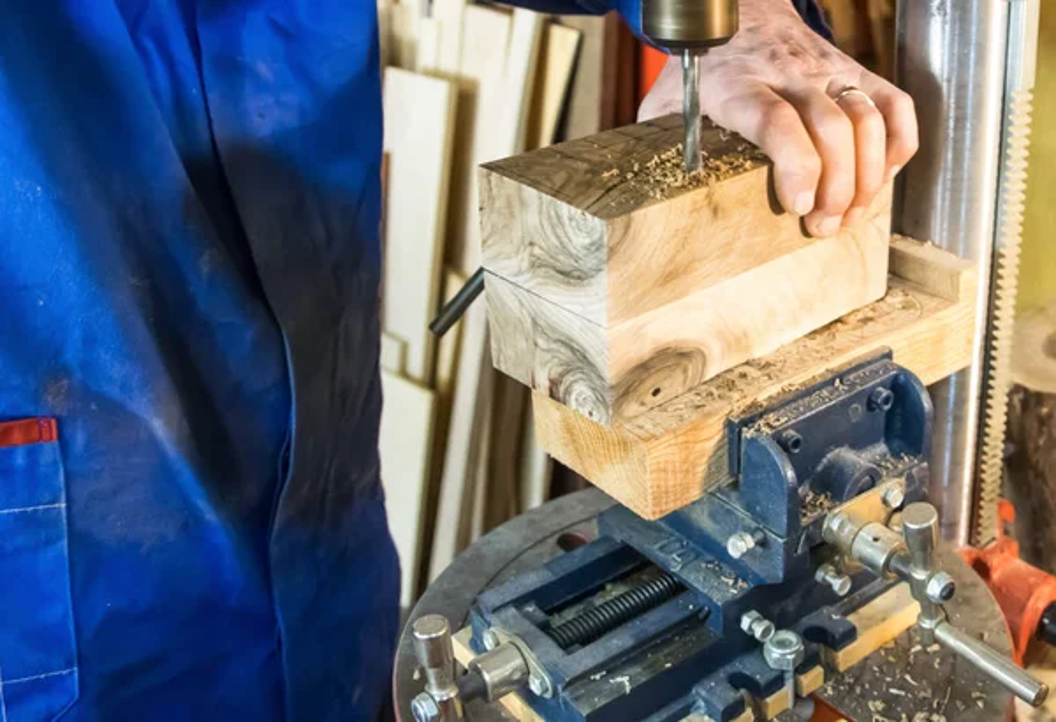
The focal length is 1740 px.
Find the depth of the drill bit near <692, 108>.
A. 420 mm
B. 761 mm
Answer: B
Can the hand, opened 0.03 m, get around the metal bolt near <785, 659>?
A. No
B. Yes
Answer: B
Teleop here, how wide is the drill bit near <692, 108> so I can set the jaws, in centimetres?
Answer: 0.7 cm
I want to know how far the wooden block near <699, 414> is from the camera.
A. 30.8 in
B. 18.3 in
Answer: A
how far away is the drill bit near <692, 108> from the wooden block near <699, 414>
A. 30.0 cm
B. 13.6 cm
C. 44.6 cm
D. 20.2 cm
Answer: B
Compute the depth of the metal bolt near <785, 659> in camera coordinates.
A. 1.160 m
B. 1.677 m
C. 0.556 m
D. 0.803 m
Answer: D
